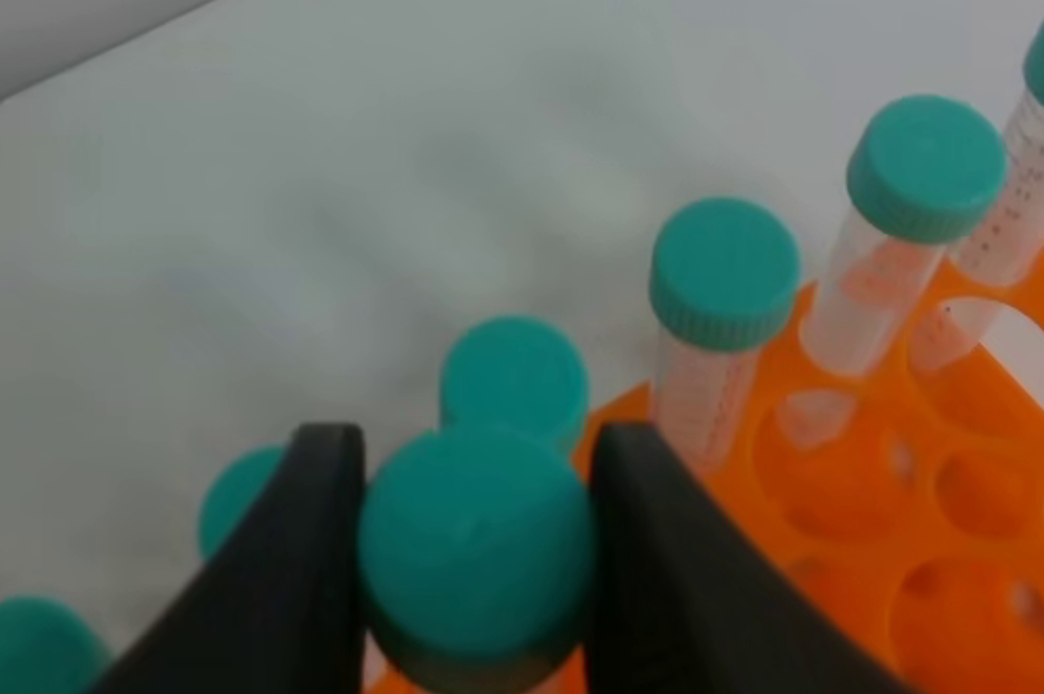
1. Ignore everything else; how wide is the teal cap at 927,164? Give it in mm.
19
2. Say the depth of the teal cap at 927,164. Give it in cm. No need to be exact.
18
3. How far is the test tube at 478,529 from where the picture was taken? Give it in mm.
104
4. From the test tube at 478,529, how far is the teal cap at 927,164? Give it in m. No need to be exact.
0.11
